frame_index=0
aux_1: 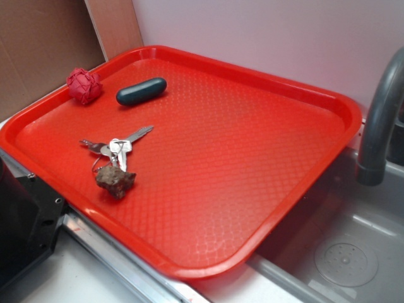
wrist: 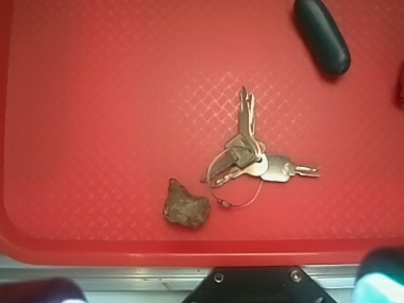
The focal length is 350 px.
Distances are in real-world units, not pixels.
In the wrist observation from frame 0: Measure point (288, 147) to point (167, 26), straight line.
15 cm
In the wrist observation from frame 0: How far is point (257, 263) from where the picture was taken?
27 cm
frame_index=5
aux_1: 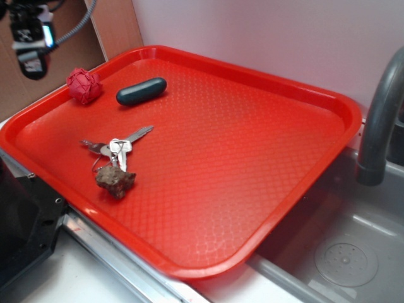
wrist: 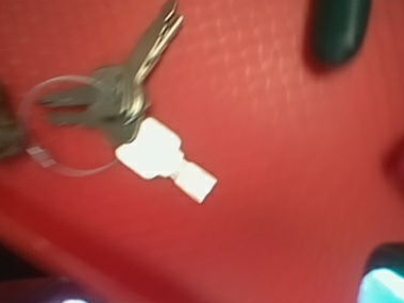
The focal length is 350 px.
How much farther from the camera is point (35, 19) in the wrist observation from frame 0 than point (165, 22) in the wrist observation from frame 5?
14 cm
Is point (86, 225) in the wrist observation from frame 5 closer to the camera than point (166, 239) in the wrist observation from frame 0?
Yes
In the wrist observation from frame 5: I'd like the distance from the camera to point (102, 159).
18 cm
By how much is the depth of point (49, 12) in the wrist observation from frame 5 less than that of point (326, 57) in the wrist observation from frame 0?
10 cm
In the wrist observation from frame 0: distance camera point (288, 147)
29 cm
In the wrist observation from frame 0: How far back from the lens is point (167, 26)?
31 cm
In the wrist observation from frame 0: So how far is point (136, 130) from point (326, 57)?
17 cm
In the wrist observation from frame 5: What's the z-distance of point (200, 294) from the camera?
19 cm
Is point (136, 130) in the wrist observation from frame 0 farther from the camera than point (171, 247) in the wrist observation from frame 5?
Yes
